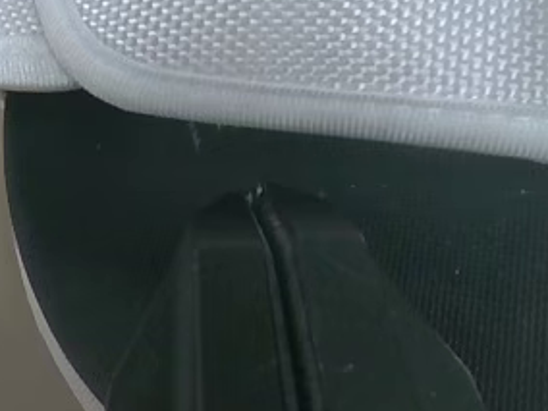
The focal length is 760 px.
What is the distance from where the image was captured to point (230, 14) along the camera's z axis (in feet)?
0.310

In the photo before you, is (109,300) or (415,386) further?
(109,300)

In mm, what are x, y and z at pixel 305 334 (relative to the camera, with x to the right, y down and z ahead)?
(2, 11, 64)

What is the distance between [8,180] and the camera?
12.4 centimetres

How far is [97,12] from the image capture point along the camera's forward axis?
3.93 inches

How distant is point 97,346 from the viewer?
108 mm

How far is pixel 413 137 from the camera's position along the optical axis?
95mm

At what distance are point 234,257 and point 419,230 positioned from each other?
0.127ft

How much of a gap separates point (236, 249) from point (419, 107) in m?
0.031

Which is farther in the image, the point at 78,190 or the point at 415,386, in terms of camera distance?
the point at 78,190

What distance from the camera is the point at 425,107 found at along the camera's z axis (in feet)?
0.289

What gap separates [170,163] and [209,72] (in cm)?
2.3

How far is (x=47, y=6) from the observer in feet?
0.336

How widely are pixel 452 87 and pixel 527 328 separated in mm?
31

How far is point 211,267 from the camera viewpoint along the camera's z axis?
0.069 m

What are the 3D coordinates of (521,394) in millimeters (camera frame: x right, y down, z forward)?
(29, 22, 93)

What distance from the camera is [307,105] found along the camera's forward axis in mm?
91

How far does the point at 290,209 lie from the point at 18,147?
6.4 cm

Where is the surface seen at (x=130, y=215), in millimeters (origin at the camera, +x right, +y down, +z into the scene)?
(-22, 1, 112)
